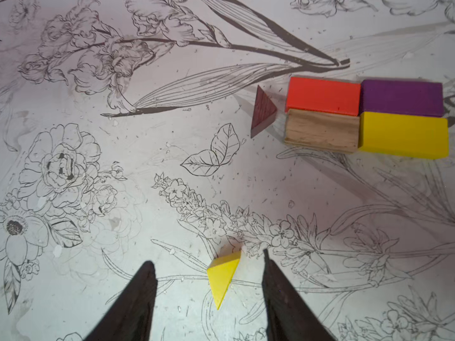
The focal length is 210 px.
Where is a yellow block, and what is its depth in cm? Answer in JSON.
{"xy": [395, 134], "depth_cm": 17.9}
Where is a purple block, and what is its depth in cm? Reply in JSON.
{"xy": [386, 96], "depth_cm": 18.6}
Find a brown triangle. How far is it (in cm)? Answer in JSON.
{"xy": [264, 109], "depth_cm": 19.0}
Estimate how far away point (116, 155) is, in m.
0.24
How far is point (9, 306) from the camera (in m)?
0.23
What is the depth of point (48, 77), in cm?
28.5
